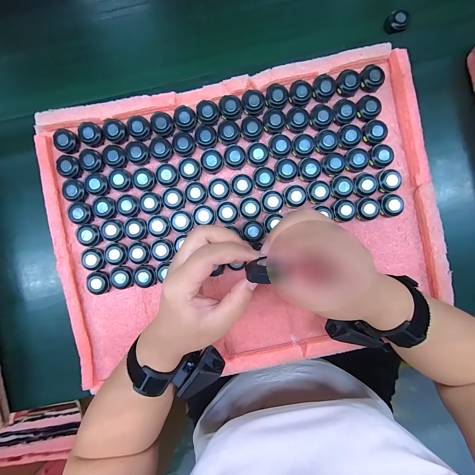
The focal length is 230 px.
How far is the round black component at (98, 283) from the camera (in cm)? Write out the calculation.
Endpoints: (86, 283), (109, 283)
Physical size ≈ 3.1 cm
Size in the image = 109 - 86 = 23 px
Distance from the camera = focal length × physical size / size in the image = 230 × 3.1 / 23 = 31.0 cm
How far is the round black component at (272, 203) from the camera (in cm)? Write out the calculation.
Endpoints: (261, 201), (283, 201)
Physical size ≈ 2.9 cm
Size in the image = 283 - 261 = 22 px
Distance from the camera = focal length × physical size / size in the image = 230 × 2.9 / 22 = 30.3 cm
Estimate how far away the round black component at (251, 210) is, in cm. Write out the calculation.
Endpoints: (250, 197), (250, 219)
Physical size ≈ 2.9 cm
Size in the image = 219 - 197 = 22 px
Distance from the camera = focal length × physical size / size in the image = 230 × 2.9 / 22 = 30.3 cm
